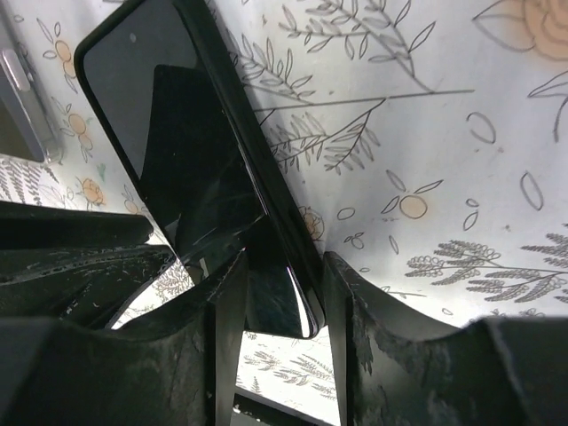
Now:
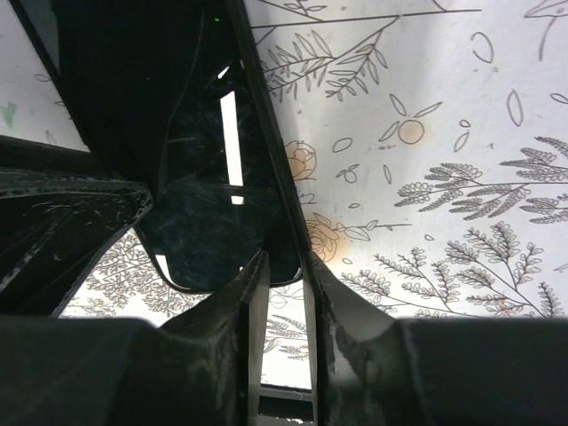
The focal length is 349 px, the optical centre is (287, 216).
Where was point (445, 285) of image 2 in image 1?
hidden
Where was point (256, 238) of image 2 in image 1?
[274, 288]
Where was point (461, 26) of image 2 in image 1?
[453, 106]
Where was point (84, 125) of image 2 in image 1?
[141, 186]
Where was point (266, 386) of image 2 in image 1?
[304, 415]
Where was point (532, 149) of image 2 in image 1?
[561, 236]
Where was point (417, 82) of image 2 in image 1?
[413, 160]
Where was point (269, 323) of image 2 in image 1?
[300, 360]
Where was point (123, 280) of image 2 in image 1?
hidden
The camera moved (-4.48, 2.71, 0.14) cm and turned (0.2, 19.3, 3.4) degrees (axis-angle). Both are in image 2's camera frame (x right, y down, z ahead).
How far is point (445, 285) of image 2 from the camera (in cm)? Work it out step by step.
Match in image 1: hidden, so can't triangulate
Depth by eye: about 16.3 cm
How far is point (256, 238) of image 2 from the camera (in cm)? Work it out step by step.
Match in image 1: (274, 288)
Lens distortion: small
With the camera's turn undone = (274, 288) rotated by (-0.2, -19.3, -3.4) degrees = (155, 299)
Shift in x = 155 - 256 = -101 px
Pixels from centre = 155 - 287 = -132 px
Depth = (focal length * move right - pixels from centre * move ahead) / shift = (349 * (-4.48) - (-132) * 0.14) / (-101) = (-1563.52 - (-18.48)) / (-101) = -1545.04 / (-101) = 15.3 cm
